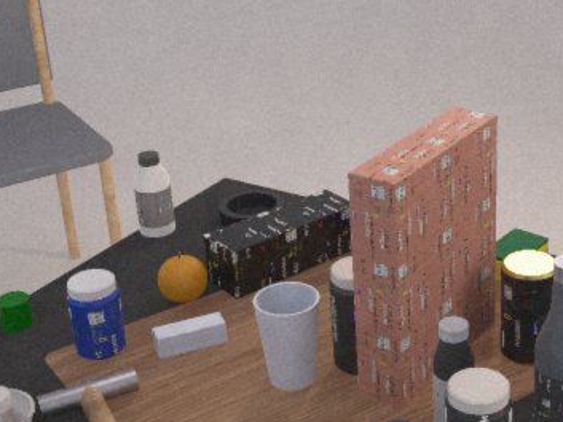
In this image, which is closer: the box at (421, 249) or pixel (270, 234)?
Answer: box at (421, 249)
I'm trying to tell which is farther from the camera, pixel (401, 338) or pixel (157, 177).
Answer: pixel (157, 177)
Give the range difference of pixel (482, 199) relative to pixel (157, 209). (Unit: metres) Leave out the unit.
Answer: -0.37
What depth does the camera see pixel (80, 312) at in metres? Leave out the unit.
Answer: 1.35
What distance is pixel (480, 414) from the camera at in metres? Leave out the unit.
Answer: 1.01
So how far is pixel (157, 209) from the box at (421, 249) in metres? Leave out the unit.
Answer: 0.57
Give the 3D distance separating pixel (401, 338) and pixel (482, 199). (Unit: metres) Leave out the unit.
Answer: 0.20
